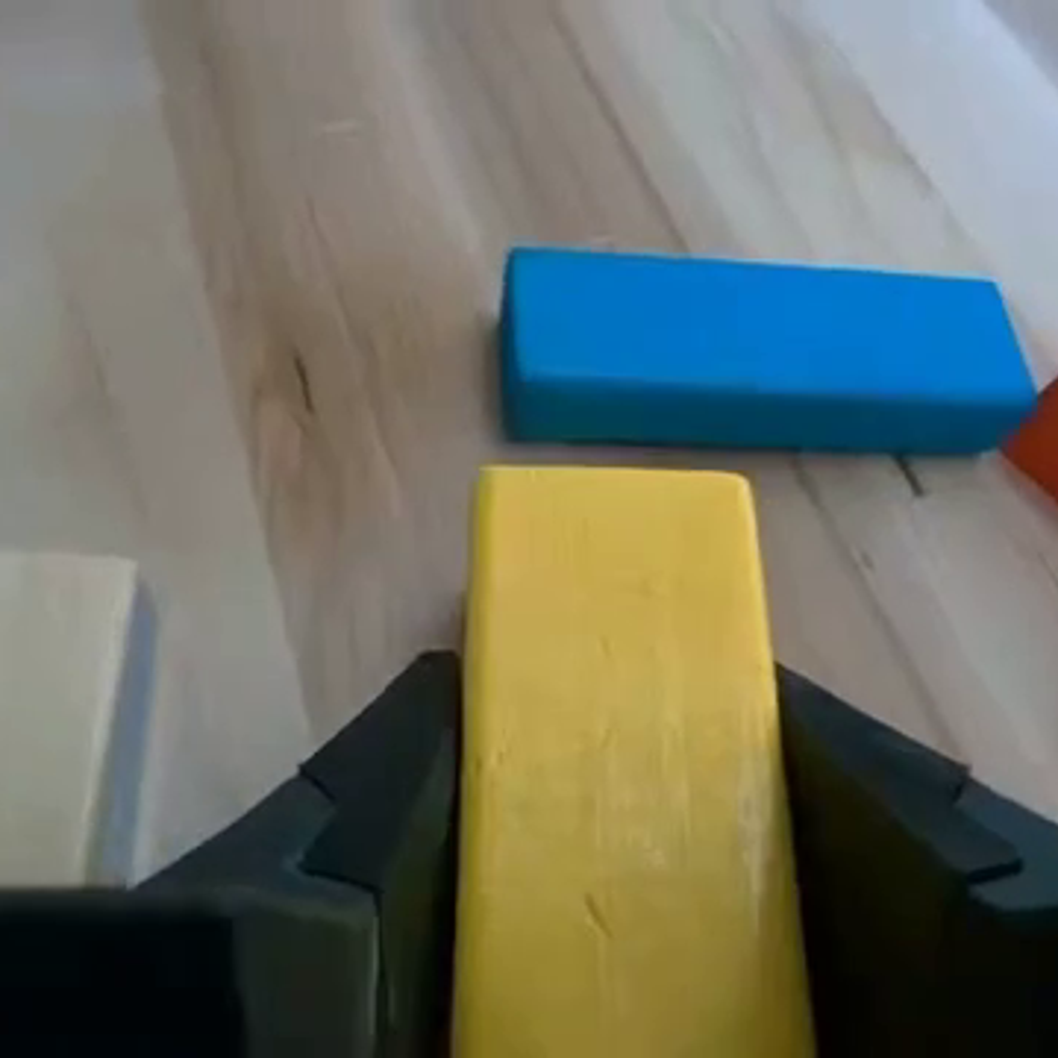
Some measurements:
Left/right direction to push the pale long block at (4, 736) to the long blue block at (668, 351): right.
Distance to the camera of the long blue block at (668, 351), compared with the yellow block at (630, 930): farther.
Carrying the pale long block at (4, 736) to the yellow block at (630, 930) means a horizontal move to the right in the frame.
Sliding the long blue block at (668, 351) over to the yellow block at (630, 930) would move it in the image in this vertical direction: down.
Vertical direction of the pale long block at (4, 736) from the yellow block at (630, 930) in the frame: up
